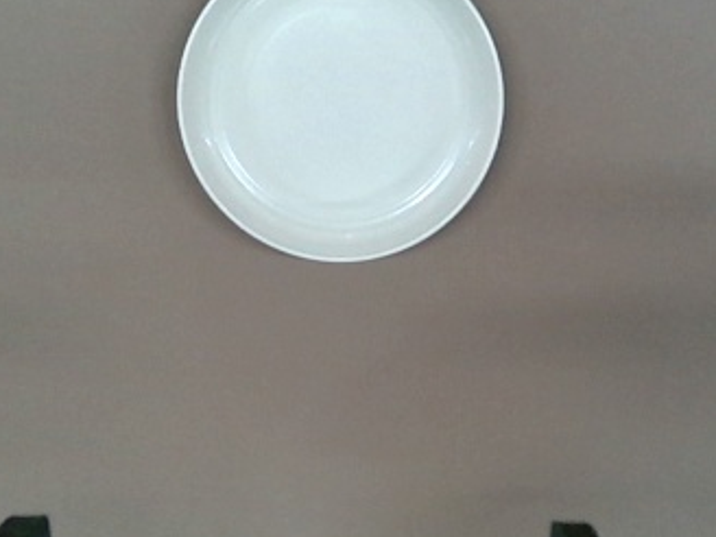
dist the point at (359, 247) to the point at (658, 352)?
1) 0.140 metres
2) 0.225 metres
Answer:
2
please estimate depth for the point at (658, 352)
1) 0.591 metres
2) 1.150 metres
3) 0.303 metres
Answer:
1
how far apart the point at (86, 38) and the point at (634, 415)
1) 0.796 metres
2) 0.451 metres
Answer:
2
Range to the point at (394, 27)?
1) 0.245 metres
2) 0.056 metres
3) 0.514 metres
4) 0.117 metres
Answer:
3
